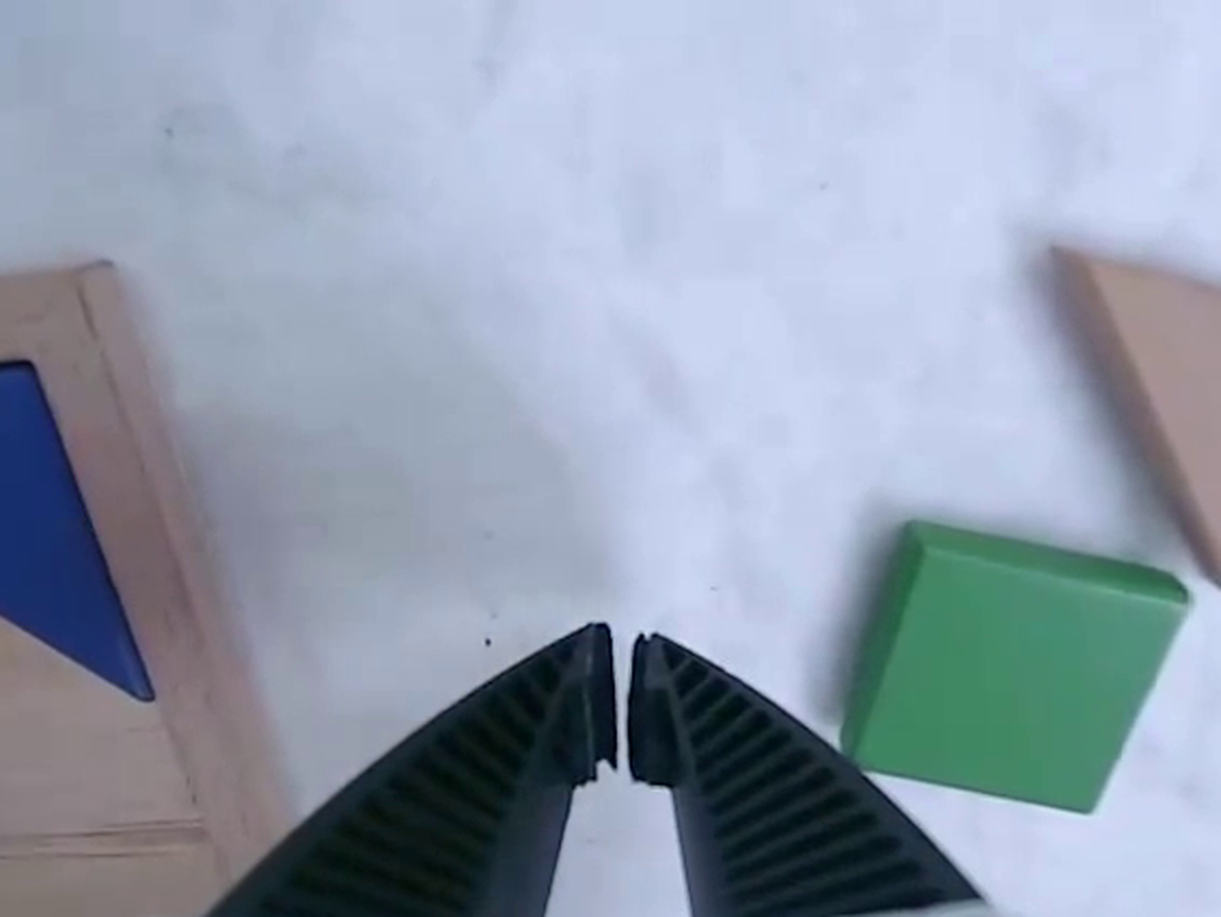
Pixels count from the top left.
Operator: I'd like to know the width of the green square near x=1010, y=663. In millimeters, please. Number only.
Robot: 37
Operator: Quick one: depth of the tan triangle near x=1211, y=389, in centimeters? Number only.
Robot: 11.4
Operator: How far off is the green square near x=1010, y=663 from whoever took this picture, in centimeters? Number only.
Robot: 12.6
